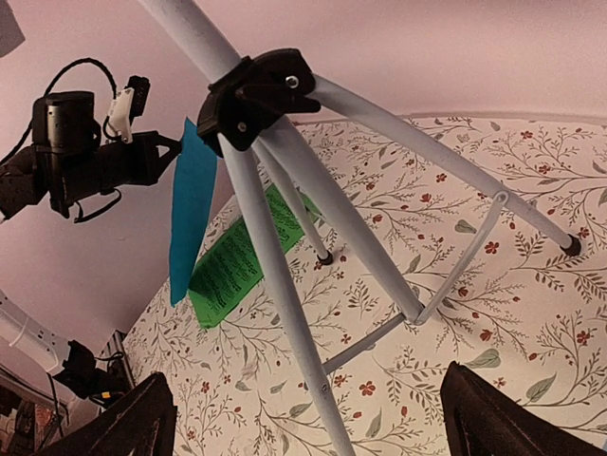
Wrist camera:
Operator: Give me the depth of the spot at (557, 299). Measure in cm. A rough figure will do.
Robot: About 24 centimeters from the camera.
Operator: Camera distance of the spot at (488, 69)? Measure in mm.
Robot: Depth: 400 millimeters.
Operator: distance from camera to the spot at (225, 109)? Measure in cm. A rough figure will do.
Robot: That's 13 centimeters.
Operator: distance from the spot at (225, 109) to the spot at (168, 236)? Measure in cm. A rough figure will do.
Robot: Somewhere around 72 centimeters.
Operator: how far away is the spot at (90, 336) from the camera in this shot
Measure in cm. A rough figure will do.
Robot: The depth is 67 centimeters.
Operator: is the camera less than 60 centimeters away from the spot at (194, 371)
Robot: Yes.
